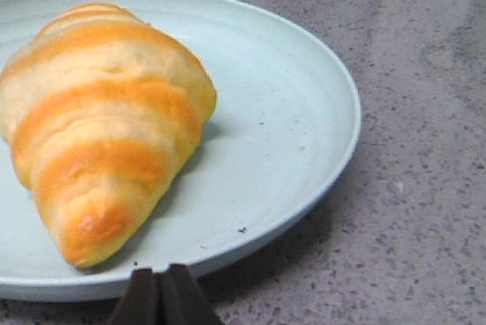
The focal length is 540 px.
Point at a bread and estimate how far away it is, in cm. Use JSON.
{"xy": [100, 126], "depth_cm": 17.6}
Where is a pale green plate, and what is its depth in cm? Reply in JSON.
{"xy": [295, 126], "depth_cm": 22.8}
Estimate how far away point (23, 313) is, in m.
0.166
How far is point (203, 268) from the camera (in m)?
0.148
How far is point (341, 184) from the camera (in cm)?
20.9
